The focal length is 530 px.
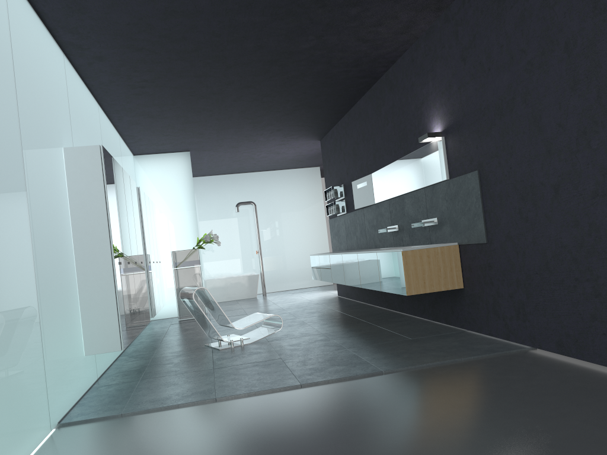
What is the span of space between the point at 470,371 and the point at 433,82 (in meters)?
3.72

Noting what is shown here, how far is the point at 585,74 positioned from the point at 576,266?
155 centimetres

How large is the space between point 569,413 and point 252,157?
37.5 feet

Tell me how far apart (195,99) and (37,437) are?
5.86 meters

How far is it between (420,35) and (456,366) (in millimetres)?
4272

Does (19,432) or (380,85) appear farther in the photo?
(380,85)

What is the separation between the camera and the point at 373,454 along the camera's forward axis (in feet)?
10.0

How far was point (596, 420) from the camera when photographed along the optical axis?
319cm

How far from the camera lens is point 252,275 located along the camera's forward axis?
14987mm

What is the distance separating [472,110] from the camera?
227 inches

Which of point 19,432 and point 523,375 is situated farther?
point 523,375

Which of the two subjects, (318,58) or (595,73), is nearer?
(595,73)

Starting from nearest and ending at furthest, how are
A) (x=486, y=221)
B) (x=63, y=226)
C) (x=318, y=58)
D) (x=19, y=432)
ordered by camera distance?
(x=19, y=432)
(x=63, y=226)
(x=486, y=221)
(x=318, y=58)

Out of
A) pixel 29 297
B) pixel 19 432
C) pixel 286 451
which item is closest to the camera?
pixel 286 451

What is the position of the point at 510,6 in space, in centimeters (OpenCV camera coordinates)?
(193, -218, 491)

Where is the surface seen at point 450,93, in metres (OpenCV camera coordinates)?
(1.73, -1.71, 6.21)

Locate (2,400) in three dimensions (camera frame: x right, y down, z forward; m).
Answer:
(-1.90, 1.02, 3.31)

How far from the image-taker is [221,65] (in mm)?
7042

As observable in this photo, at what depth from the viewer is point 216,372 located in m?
5.64

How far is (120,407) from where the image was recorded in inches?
184

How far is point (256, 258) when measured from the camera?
1621 cm

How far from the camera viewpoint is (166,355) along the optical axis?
23.3ft

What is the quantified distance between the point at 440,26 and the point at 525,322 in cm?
358
